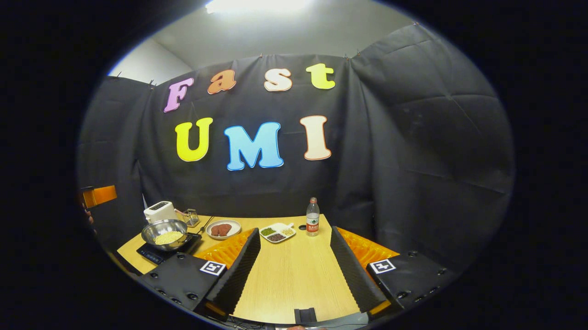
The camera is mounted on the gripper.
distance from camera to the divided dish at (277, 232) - 66.8 centimetres
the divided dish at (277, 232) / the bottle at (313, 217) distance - 20.7 centimetres
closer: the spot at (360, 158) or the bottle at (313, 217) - the bottle at (313, 217)
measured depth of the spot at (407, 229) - 51.8 centimetres
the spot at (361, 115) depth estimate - 83.3 centimetres
